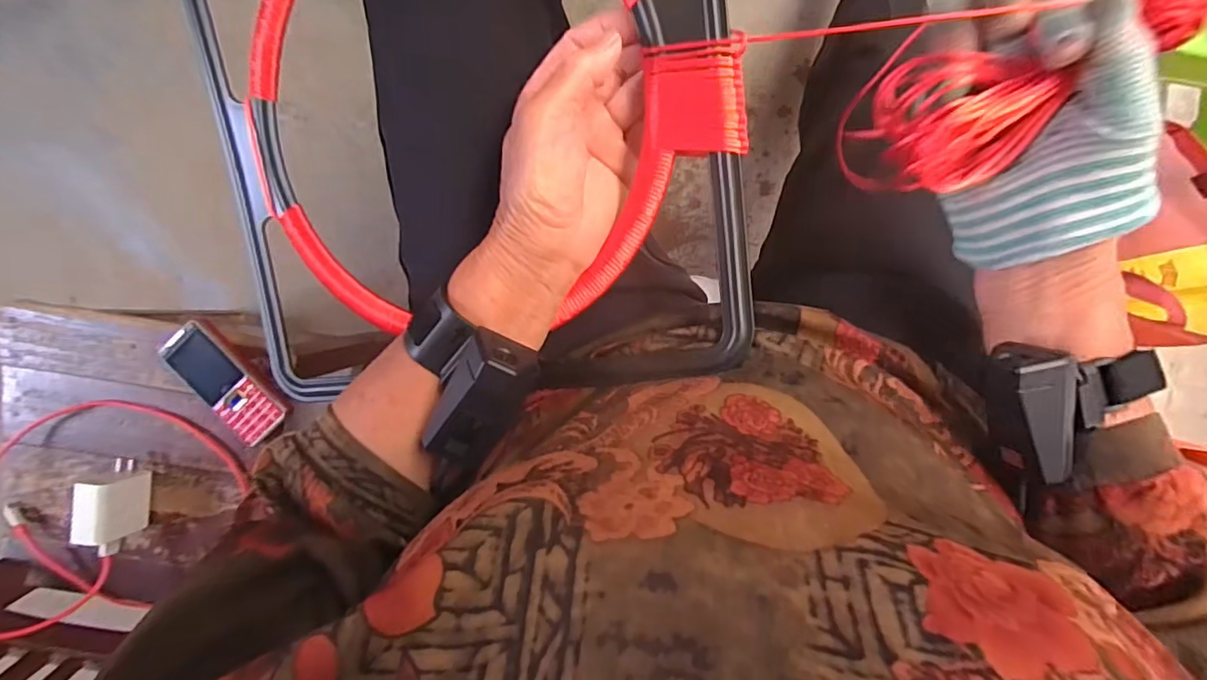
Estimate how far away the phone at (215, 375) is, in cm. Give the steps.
Opposite edges: (176, 330), (274, 431)
Actual size across the view ≈ 14.3 cm
Size in the image = √((274 - 176)² + (431 - 330)²) = 141 px
Focal length ≈ 540 px
Distance from the camera = focal length · actual size / size in the image = 540 · 14.3 / 141 = 54.8 cm
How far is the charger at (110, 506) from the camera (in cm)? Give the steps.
Opposite edges: (116, 460), (115, 549)
Actual size across the view ≈ 9.3 cm
Size in the image = √((116 - 115)² + (549 - 460)²) = 89 px
Distance from the camera = focal length · actual size / size in the image = 540 · 9.3 / 89 = 56.4 cm
